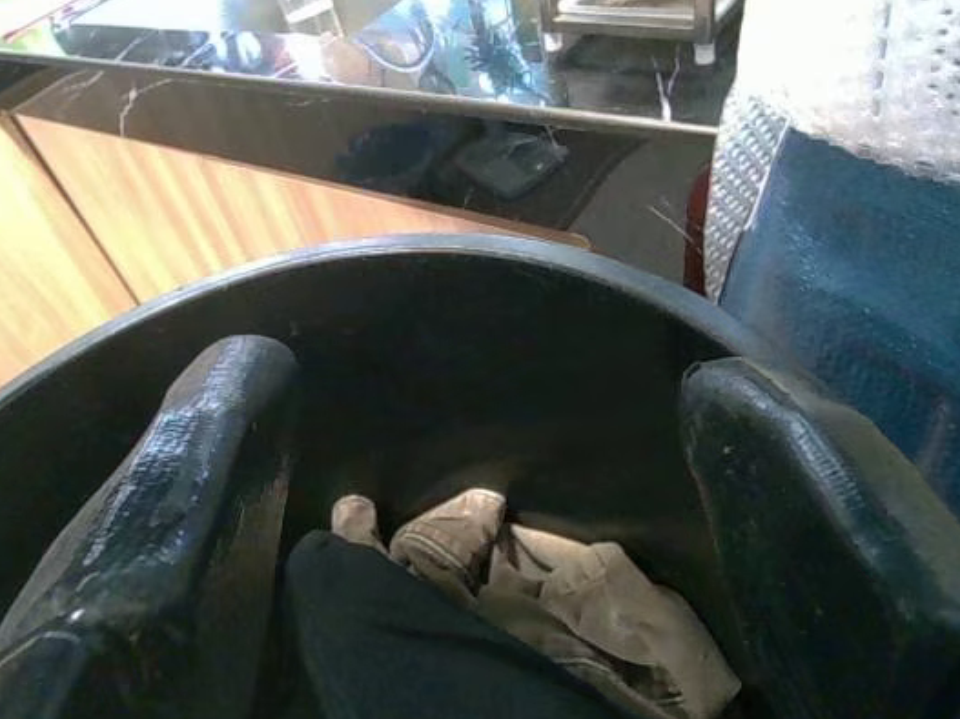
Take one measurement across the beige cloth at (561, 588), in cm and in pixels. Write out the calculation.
Physical span ≈ 13.2 cm
Edge pixels: (438, 508), (731, 700)
Span in pixels = √((731 - 438)² + (700 - 508)²) = 350 px
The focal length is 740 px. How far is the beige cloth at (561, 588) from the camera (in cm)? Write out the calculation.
Distance = focal length · physical span / span in pixels = 740 · 13.2 / 350 = 27.9 cm
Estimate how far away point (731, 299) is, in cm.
36.7
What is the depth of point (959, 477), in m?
0.273
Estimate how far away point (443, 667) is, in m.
0.249
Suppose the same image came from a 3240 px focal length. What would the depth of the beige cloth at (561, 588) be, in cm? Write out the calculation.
Distance = focal length · physical span / span in pixels = 3240 · 13.2 / 350 = 122.2 cm
